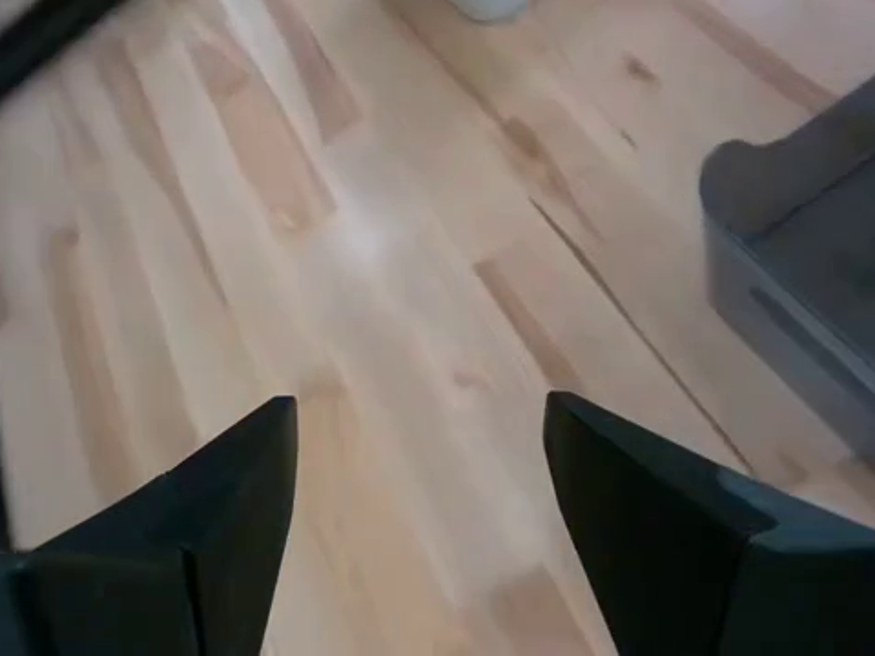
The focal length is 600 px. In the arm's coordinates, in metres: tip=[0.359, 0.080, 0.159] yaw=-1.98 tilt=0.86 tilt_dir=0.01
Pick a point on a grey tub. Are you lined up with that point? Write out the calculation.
Grey tub: at (864, 235)
Going straight down, the gripper lands at: (571, 509)
Offset right in the image ≈ 0.128 m
Offset up in the image ≈ 0.100 m
Image right, in the arm's axes = (cos(yaw), sin(yaw)) = (cos(-1.98), sin(-1.98)) = (-0.398, -0.917)
Image up, in the arm's axes = (-sin(yaw), cos(yaw)) = (0.917, -0.398)
Move = offset right × image right + offset up × image up = 0.128 × (-0.398, -0.917) + 0.100 × (0.917, -0.398) = (0.041, -0.157) m
New position = tip + move = (0.359, 0.080) + (0.041, -0.157) = (0.400, -0.077) m
Length of the move = √(0.041² + (-0.157)²) = 0.162 m
Lined up (within 0.02 m)? 0.162 ≥ 0.02, so no
